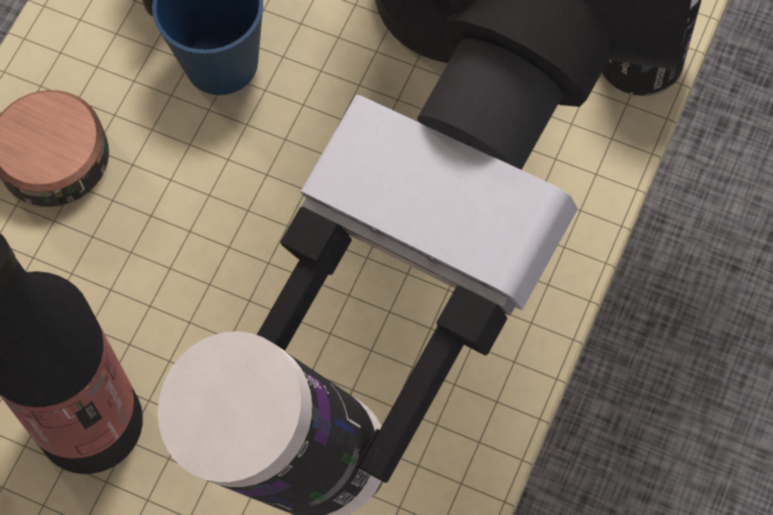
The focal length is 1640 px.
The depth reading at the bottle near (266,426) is 0.71 m.
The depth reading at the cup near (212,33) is 1.28 m.
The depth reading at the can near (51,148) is 1.21 m.
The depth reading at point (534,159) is 1.23 m.
